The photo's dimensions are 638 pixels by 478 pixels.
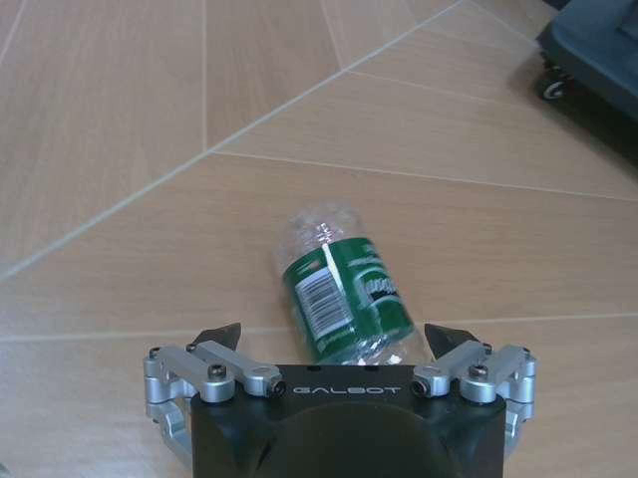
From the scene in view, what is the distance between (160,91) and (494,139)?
0.332 m

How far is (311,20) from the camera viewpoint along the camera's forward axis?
437 mm

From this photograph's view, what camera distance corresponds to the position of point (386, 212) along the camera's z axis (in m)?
0.314

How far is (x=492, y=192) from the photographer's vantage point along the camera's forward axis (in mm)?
364

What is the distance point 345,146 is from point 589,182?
283mm

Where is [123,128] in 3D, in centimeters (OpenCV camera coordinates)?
(-14.2, -8.5, 28.8)

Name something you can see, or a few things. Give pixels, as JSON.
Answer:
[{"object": "bottle", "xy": [344, 289]}]

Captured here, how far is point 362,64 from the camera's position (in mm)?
417

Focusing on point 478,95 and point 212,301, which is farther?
point 478,95

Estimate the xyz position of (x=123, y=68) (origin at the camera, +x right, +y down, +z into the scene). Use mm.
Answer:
(-160, -146, 323)

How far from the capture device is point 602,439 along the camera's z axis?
255 millimetres

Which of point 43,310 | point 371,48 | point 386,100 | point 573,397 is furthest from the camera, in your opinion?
point 371,48

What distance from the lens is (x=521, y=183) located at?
0.384 meters

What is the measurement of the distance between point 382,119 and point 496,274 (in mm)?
178

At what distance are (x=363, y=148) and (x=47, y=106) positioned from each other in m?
0.248

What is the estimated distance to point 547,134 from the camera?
1.468 feet

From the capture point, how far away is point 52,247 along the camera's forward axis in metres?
0.228

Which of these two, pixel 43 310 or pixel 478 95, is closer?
pixel 43 310
